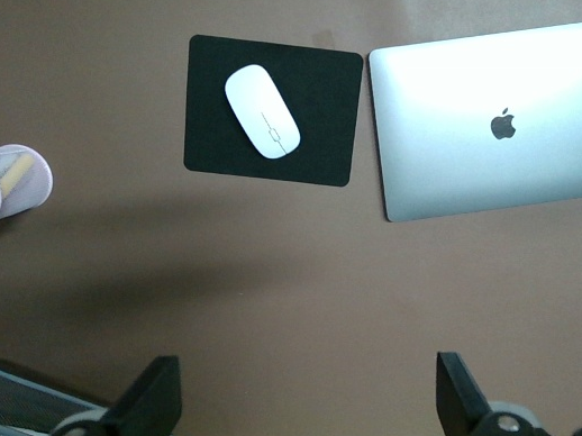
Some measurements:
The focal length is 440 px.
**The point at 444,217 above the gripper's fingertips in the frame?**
yes

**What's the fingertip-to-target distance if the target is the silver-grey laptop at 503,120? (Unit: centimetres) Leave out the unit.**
45

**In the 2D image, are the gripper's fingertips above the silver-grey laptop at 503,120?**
no

